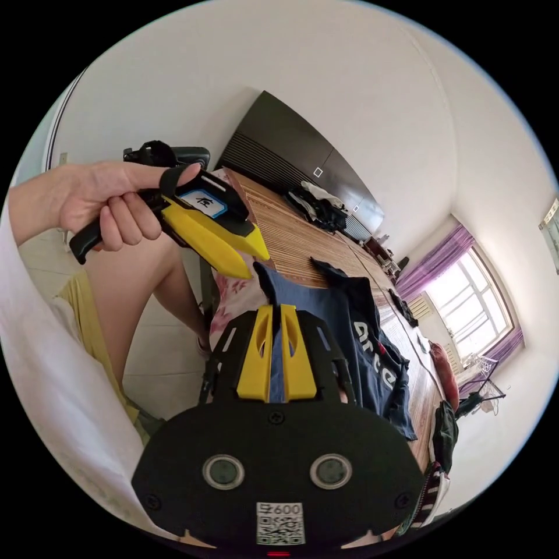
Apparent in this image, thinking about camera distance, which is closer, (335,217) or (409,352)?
(409,352)

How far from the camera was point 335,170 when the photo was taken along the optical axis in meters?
1.509

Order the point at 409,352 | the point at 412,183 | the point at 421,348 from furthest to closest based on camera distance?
the point at 412,183 → the point at 421,348 → the point at 409,352

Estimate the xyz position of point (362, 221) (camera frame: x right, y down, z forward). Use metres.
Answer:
(1.294, -1.034, 2.320)

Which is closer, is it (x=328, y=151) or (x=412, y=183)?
(x=328, y=151)

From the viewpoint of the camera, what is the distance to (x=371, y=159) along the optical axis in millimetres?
1502

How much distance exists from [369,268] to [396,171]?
64.43 inches

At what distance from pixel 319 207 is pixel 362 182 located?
3.822 ft

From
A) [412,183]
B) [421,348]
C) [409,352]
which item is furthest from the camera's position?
[412,183]

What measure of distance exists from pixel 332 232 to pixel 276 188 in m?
0.709

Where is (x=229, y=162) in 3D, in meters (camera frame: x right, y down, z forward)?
(-0.447, -1.069, 1.150)

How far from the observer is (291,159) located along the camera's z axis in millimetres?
1302

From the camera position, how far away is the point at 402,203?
2.290 meters

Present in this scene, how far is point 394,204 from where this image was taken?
2.261 meters

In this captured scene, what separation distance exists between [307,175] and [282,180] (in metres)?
0.280

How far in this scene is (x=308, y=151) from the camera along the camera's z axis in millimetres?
1274

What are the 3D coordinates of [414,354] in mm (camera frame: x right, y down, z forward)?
(1101, 558, 1021)

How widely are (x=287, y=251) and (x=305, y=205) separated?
2.594 feet

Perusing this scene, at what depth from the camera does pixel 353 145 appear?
132.3 cm

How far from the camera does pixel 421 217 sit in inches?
110.44

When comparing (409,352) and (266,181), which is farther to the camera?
(266,181)

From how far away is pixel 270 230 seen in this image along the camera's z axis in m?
0.765

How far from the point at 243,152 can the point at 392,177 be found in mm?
2138
